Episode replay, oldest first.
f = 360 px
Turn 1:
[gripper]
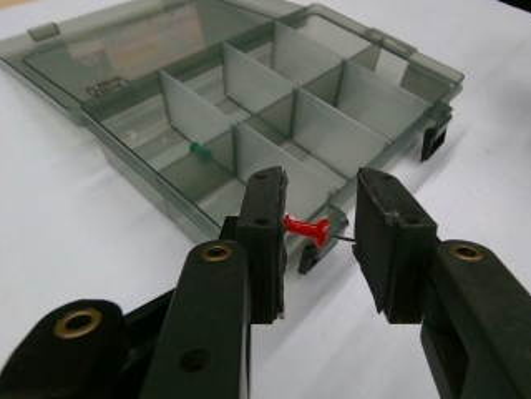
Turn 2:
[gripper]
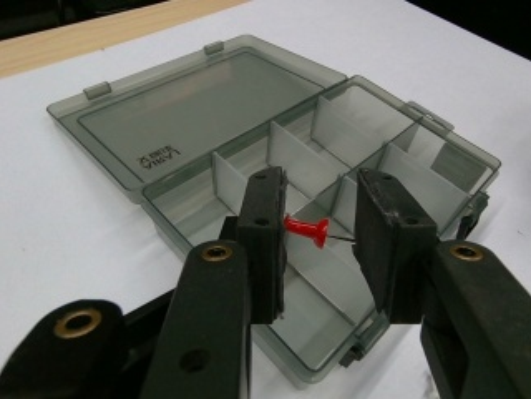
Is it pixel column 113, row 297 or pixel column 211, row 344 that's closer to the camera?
Pixel column 211, row 344.

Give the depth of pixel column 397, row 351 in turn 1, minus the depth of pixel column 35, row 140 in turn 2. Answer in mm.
-117 mm.

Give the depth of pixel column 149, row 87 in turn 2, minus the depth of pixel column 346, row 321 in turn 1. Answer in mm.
147 mm.

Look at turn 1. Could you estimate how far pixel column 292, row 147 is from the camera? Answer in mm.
Approximately 235 mm.

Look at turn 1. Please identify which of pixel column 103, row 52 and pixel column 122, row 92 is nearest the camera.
Pixel column 122, row 92.

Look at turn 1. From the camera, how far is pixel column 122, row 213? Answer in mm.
Approximately 200 mm.

